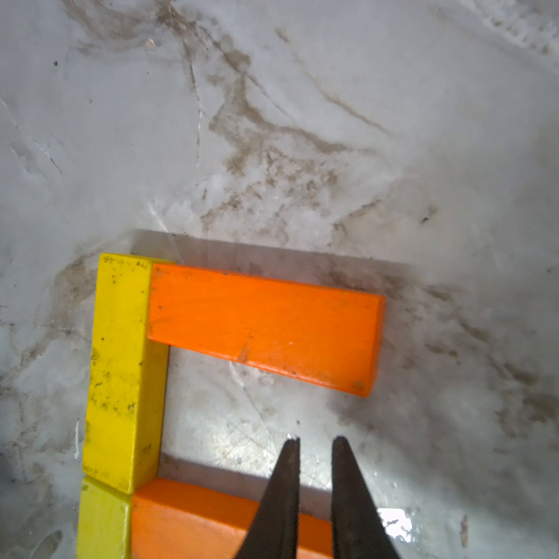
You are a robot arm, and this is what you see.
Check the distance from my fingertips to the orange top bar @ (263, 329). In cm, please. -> 4.0cm.
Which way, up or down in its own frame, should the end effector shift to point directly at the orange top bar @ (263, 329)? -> Up.
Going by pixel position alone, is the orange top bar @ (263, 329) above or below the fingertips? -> Above.
